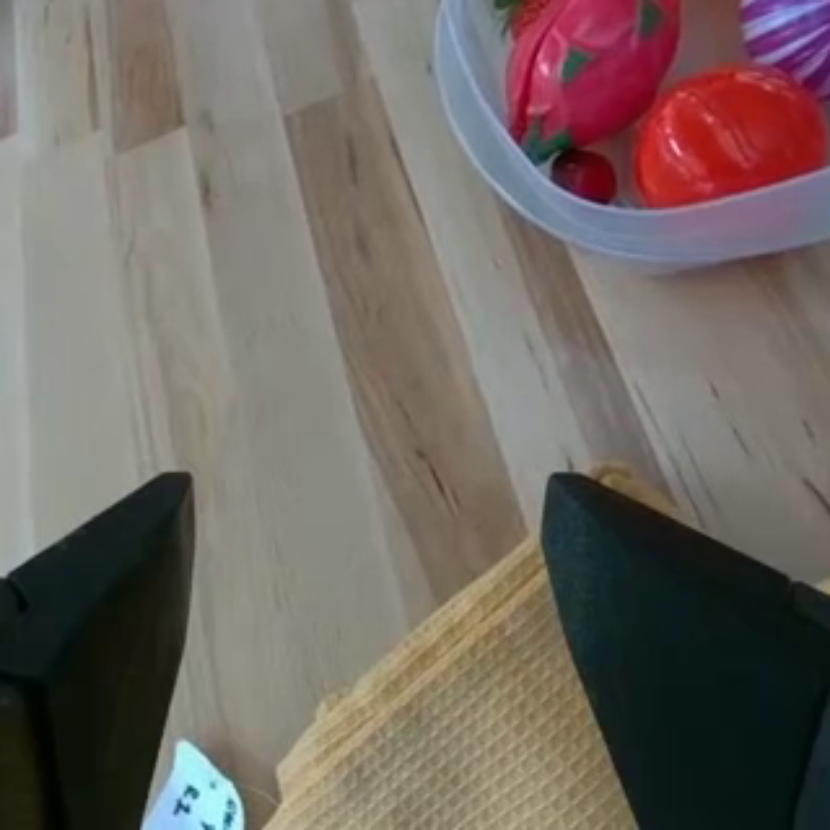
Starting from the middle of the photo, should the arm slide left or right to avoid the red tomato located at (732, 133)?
left
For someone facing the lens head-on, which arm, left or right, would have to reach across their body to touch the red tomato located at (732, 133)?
right
